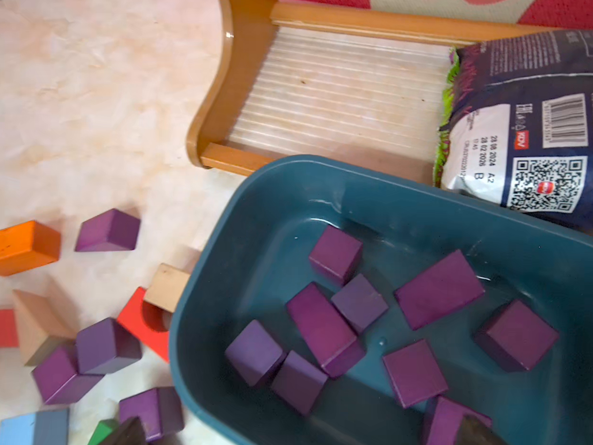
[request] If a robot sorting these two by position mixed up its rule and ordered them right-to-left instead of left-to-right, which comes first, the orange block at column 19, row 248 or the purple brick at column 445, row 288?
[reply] The purple brick.
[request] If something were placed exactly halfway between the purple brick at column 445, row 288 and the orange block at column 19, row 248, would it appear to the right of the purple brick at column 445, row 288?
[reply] No.
